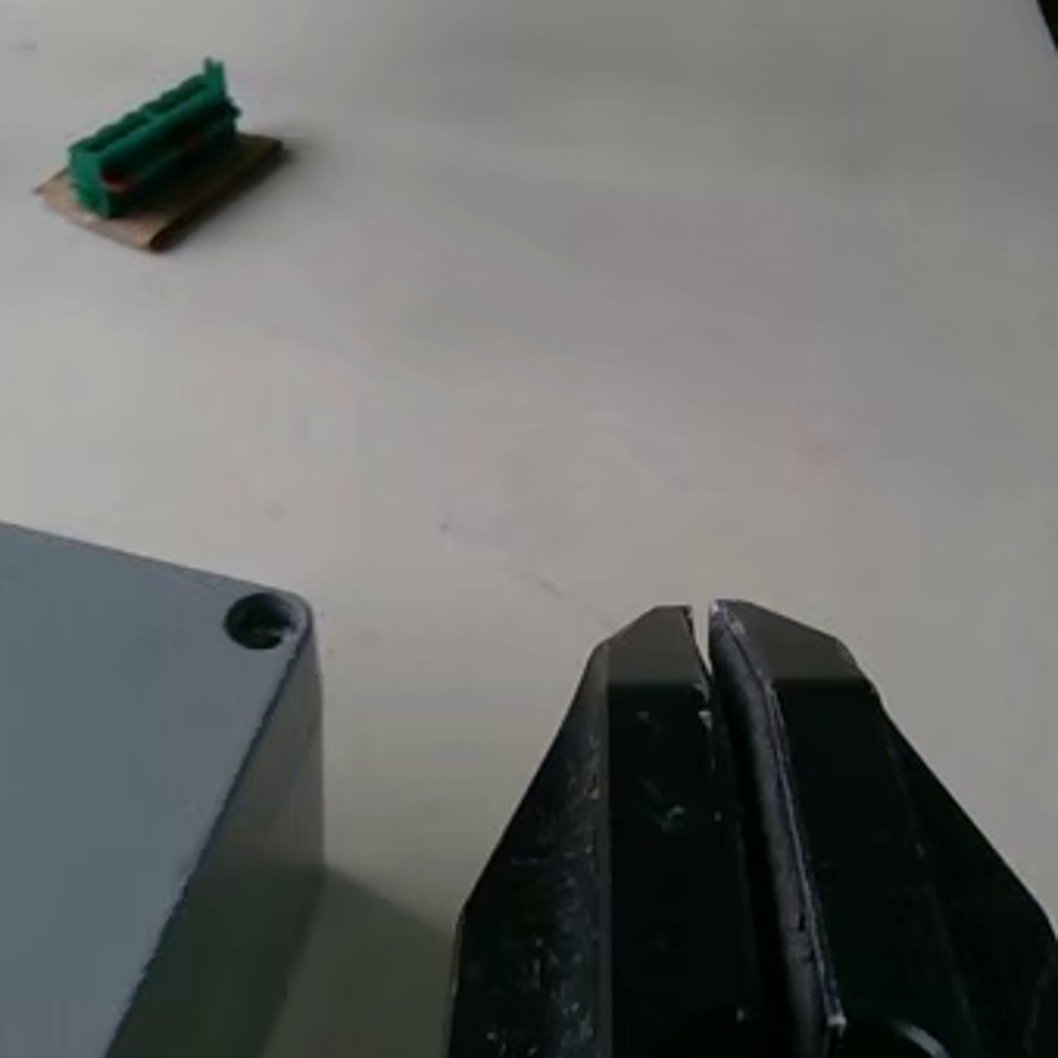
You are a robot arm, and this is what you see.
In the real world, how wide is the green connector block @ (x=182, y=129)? That'd be about 1.6 centimeters.
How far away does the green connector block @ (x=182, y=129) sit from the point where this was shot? Estimated at 26.7 centimeters.
